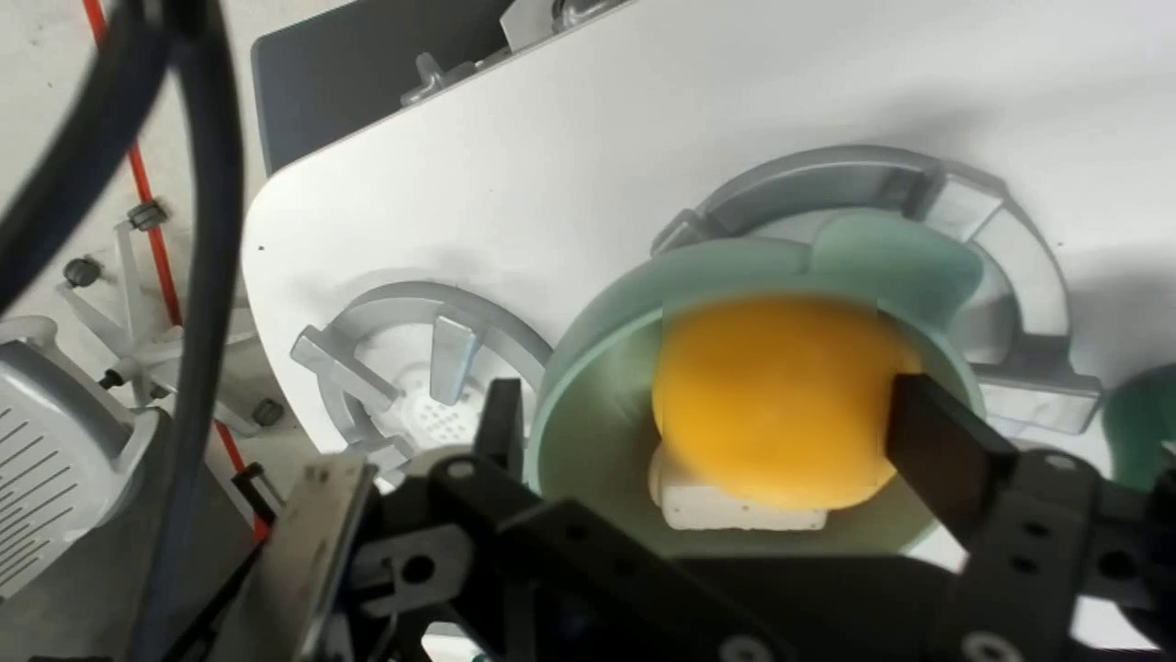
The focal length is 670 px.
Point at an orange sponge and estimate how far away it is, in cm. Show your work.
Pixel: (777, 404)
Edge pixels: (655, 376), (887, 422)
Size in the image = sqrt((887 - 655)^2 + (422 - 376)^2) = 237 px
Physical size ≈ 5.7 cm
Depth = focal length * physical size / size in the image = 670 * 5.7 / 237 = 16.1 cm
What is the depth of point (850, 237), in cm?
13.8
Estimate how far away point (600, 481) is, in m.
0.206
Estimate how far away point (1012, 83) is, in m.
0.175
